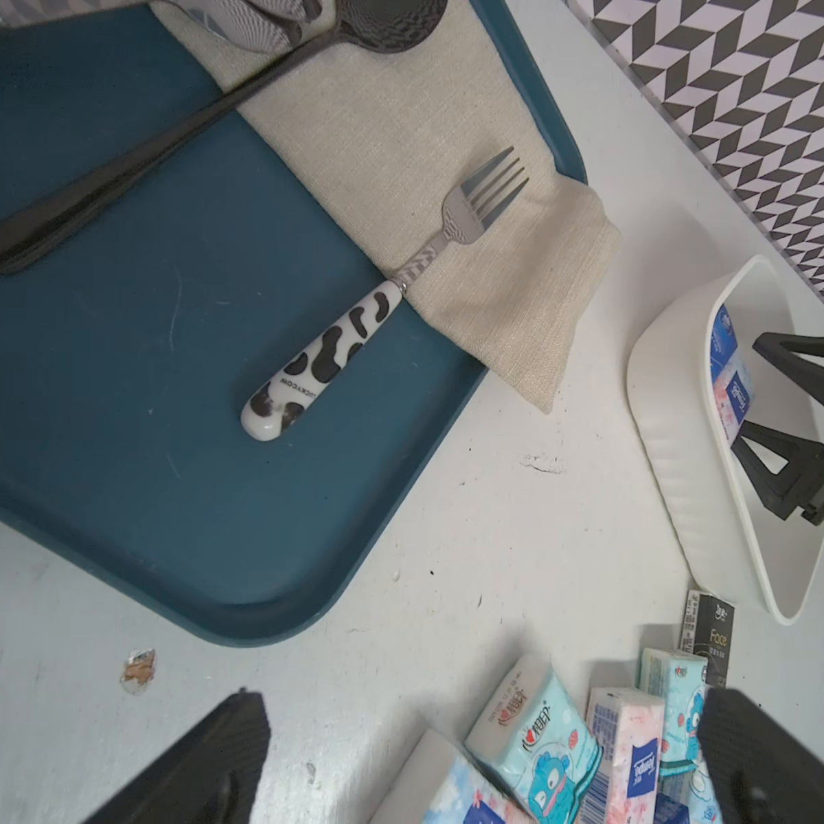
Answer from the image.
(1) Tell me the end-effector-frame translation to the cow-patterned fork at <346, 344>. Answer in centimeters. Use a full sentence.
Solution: The fingertips will meet the cow-patterned fork at <346, 344> after a gripper-frame move of 4.3 centimeters left, 3.4 centimeters up and 12.0 centimeters forward.
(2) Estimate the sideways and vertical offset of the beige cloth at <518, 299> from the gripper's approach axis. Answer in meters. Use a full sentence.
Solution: Aligning the claw with the beige cloth at <518, 299> in the gripper frame takes 0.034 meters right and 0.039 meters up.
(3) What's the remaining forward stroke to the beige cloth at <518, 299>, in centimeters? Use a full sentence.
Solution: The approach depth from the fingertips to the beige cloth at <518, 299> is about 17.7 centimeters.
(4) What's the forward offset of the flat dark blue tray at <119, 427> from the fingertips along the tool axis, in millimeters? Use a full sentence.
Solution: For the fingertips to be even with the flat dark blue tray at <119, 427>, the arm must advance 74 millimeters.
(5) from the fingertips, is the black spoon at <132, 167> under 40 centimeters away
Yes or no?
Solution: yes
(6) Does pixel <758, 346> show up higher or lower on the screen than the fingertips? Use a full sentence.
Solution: Pixel <758, 346> is higher in the 2D image.
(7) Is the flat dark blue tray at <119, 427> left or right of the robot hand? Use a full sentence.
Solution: Horizontally, the flat dark blue tray at <119, 427> is offset from the gripper to the left.
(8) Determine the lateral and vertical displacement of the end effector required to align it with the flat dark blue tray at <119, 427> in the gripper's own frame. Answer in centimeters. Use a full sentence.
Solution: In gripper coordinates, pointing the fingers straight at the flat dark blue tray at <119, 427> calls for a shift of 11.0 centimeters left and 2.1 centimeters up.
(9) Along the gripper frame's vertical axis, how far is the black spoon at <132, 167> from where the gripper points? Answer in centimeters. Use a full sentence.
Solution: The gripper's vertical error to the black spoon at <132, 167>, expressed in its own frame, is 9.3 centimeters up.
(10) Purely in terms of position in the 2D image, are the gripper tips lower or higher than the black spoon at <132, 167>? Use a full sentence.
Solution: The gripper tips are lower in the 2D image.
